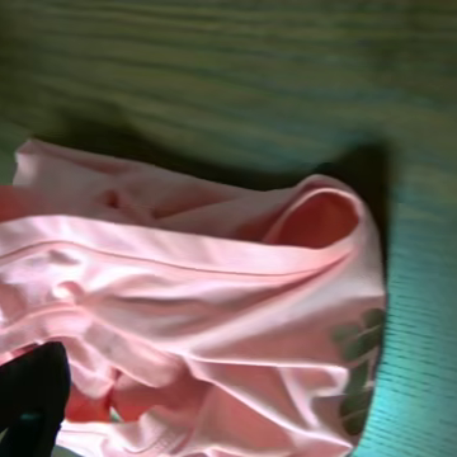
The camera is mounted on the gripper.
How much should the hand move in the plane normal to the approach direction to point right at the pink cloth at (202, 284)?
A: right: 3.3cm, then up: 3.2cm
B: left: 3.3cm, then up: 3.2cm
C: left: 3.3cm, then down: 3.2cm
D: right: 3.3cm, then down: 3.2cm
C

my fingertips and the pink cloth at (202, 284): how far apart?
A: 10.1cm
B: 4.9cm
A

